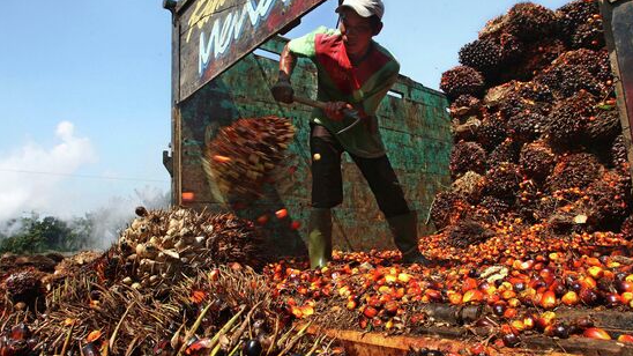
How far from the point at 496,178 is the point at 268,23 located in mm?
5407

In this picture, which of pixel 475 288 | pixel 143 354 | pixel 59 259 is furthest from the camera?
pixel 59 259

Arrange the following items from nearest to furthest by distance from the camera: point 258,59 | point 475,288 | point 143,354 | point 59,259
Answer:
point 143,354 → point 475,288 → point 59,259 → point 258,59

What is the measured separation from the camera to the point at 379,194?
4.99 meters

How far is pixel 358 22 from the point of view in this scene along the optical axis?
4.65m

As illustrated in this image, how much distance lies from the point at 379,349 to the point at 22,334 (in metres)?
1.80

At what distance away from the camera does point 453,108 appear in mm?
9619

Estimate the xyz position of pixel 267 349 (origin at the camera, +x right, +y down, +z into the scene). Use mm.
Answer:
(-205, 715, 1825)

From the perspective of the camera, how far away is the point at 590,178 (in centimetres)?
668

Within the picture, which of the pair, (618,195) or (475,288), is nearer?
(475,288)

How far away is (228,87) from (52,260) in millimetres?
3111

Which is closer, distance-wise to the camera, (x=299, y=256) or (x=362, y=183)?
(x=299, y=256)

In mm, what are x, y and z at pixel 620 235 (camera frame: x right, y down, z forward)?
(3792, 713, 5478)

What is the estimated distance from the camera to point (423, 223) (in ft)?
28.9

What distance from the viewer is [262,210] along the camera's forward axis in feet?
20.4

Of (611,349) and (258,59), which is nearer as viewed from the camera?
(611,349)

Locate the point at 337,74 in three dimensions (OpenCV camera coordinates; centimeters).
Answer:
(24, -115, 494)

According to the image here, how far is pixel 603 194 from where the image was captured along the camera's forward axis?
19.5ft

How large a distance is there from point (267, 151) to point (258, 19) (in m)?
1.51

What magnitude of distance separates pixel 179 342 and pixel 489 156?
26.7 feet

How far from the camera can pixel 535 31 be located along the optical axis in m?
8.63

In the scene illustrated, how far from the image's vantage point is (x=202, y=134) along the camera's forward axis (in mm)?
5950

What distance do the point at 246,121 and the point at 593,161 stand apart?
5.27 m
